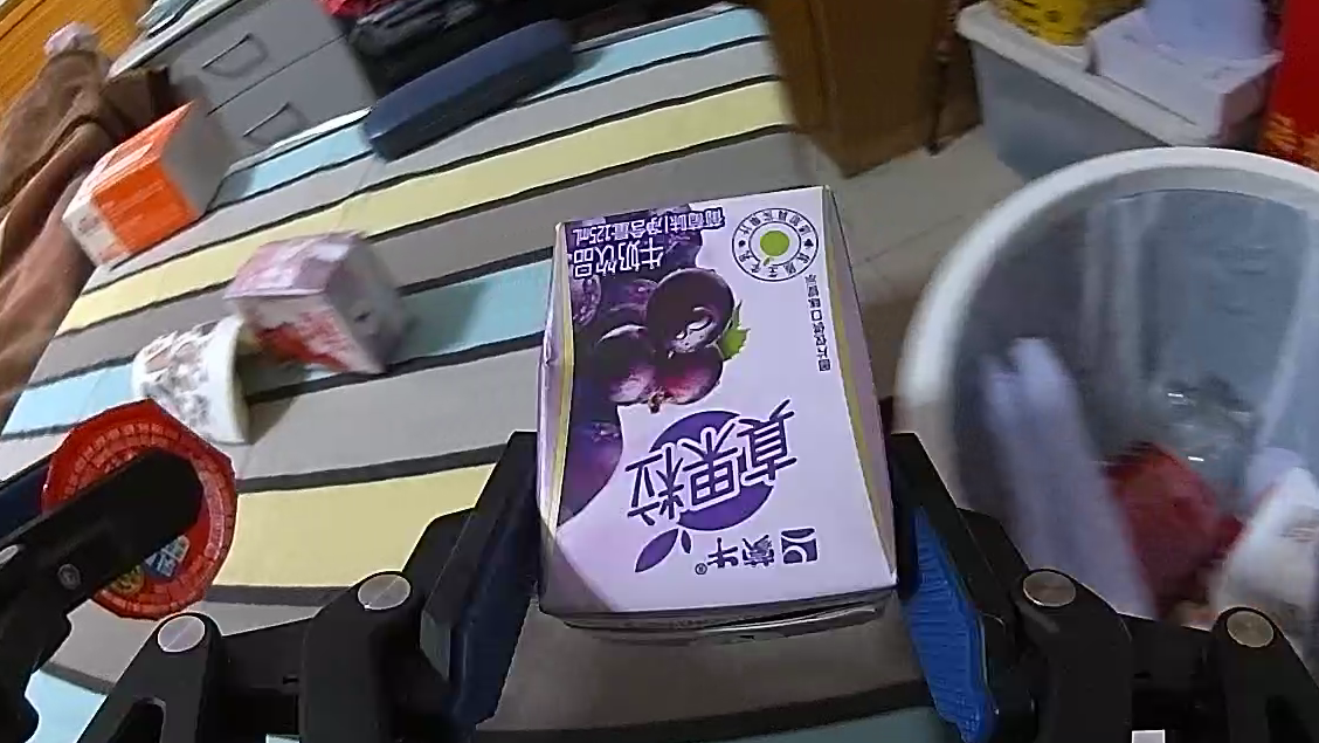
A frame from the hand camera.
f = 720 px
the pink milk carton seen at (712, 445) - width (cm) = 5
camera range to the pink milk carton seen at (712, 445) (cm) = 10
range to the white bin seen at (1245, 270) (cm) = 25
